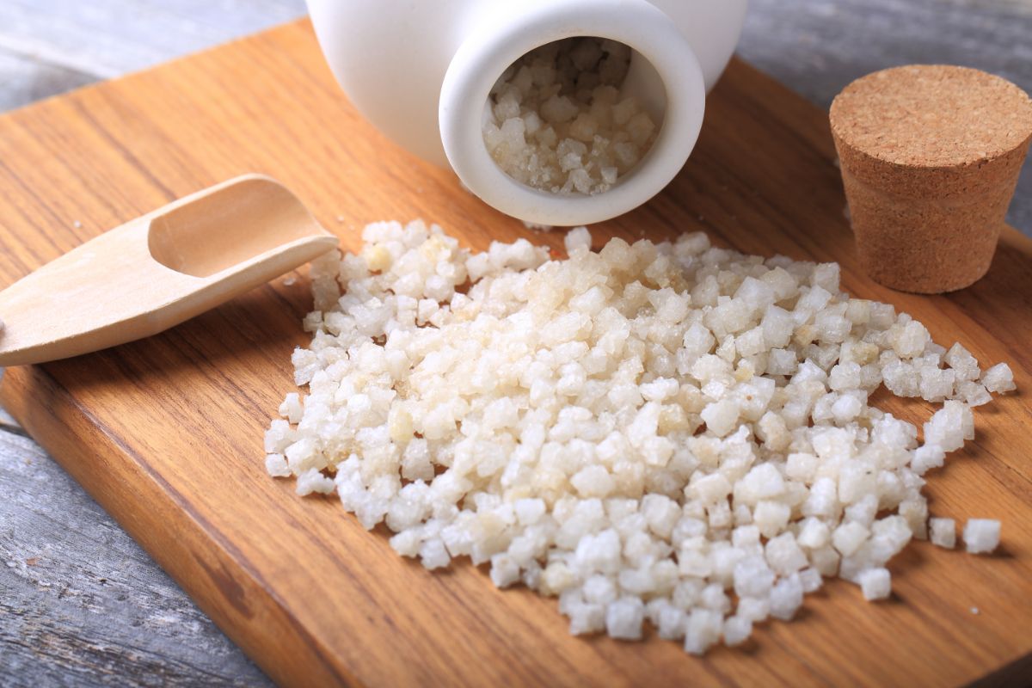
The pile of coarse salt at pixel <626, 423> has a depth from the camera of 33.7 cm.
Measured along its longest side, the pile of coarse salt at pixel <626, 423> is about 13.0 cm.
